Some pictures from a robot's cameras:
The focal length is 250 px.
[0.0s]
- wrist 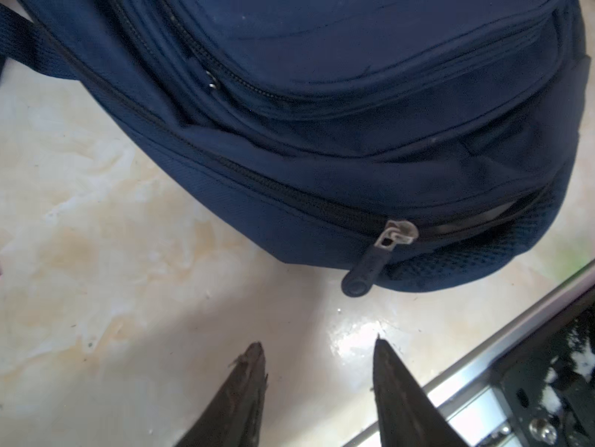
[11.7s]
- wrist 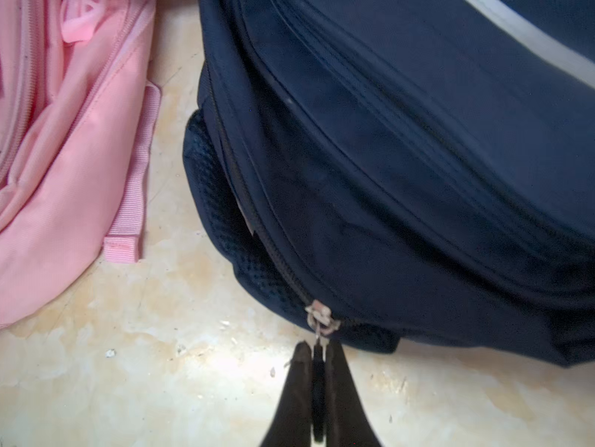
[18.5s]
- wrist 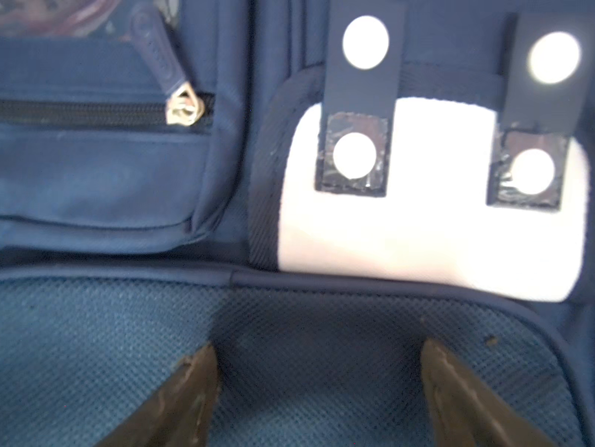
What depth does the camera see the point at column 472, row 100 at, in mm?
85 mm.

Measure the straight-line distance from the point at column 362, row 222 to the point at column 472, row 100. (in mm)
56 mm.

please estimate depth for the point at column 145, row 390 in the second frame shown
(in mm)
170 mm.

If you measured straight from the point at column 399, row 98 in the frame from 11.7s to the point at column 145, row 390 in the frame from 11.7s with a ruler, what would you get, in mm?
215 mm.

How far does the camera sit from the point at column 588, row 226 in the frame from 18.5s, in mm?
82 mm.

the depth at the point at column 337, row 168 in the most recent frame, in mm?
88 mm.

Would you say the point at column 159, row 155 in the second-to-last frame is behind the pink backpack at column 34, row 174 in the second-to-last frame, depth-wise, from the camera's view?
Yes.

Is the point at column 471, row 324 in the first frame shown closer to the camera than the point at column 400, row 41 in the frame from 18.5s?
No.

